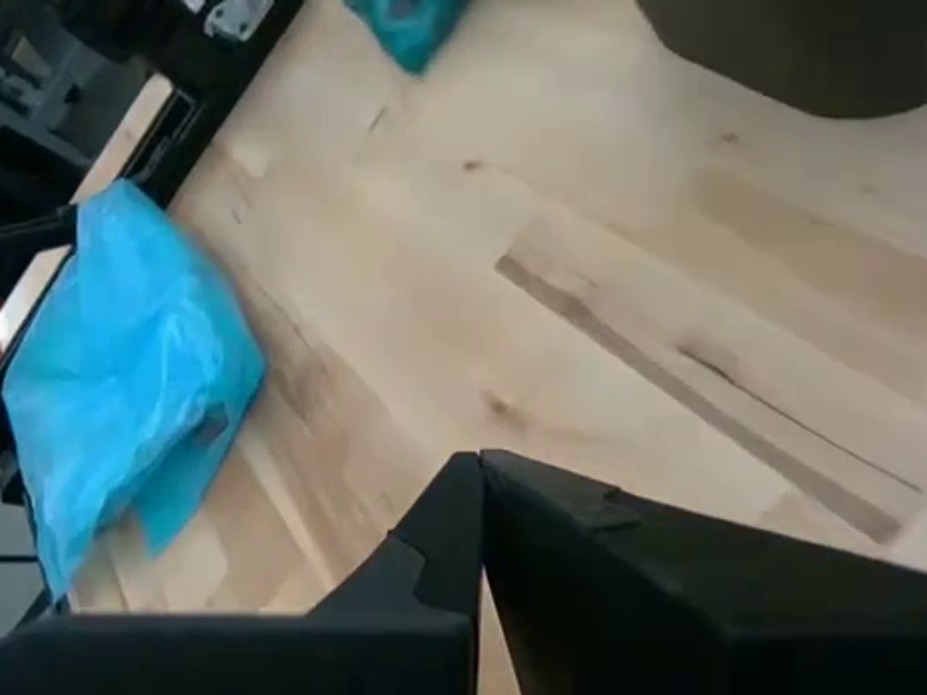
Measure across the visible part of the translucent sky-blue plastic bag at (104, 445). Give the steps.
Physical span ≈ 24.9 cm
Edges: (48, 577), (191, 245)
Span in pixels = √((191 - 48)² + (577 - 245)²) = 361 px
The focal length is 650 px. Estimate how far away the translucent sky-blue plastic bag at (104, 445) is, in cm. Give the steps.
Distance from the camera = focal length · physical span / span in pixels = 650 · 24.9 / 361 = 44.8 cm
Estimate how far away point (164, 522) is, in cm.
41.7
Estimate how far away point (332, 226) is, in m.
0.41
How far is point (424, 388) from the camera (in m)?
0.33
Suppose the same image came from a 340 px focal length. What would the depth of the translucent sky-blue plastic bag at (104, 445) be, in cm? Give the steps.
Distance from the camera = focal length · physical span / span in pixels = 340 · 24.9 / 361 = 23.5 cm
